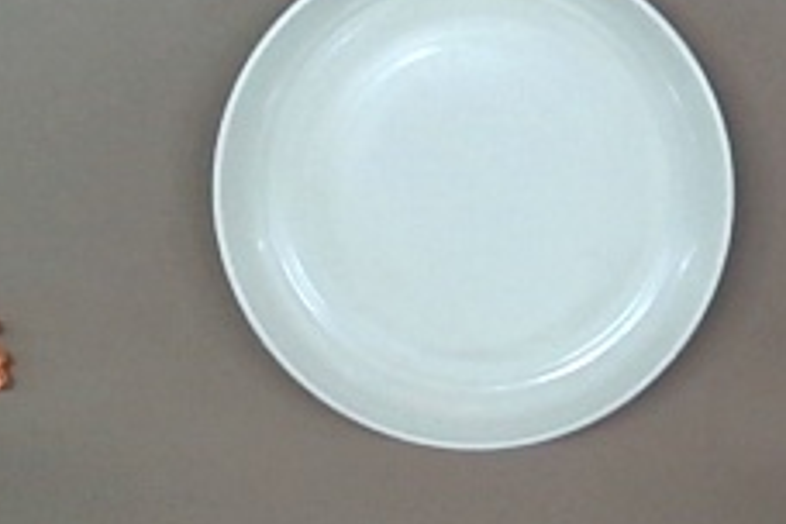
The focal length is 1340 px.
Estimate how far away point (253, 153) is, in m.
0.516
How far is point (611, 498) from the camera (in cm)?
55.5
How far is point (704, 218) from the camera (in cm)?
51.6
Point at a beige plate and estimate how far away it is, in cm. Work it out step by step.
Pixel: (470, 191)
Opposite edges: (212, 193), (736, 193)
Size in pixels = 736 - 212 = 524 px
Physical size ≈ 20.0 cm
Distance from the camera = focal length × physical size / size in pixels = 1340 × 20.0 / 524 = 51.1 cm
